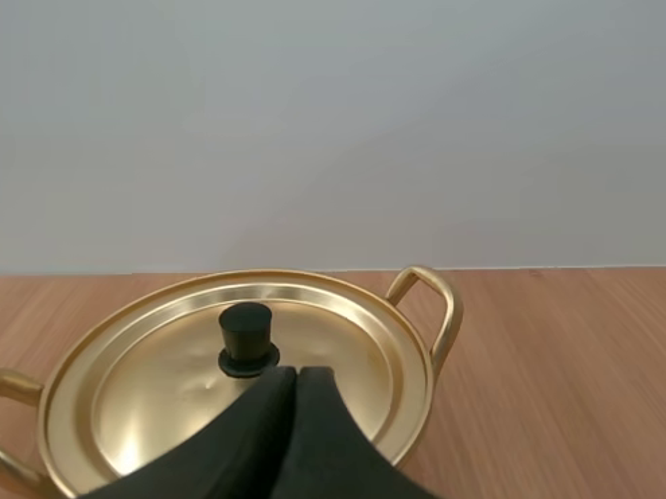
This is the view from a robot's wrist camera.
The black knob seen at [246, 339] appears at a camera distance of 0.215 m.
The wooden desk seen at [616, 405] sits 0.307 m from the camera.
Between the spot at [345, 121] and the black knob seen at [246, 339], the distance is 0.221 m.
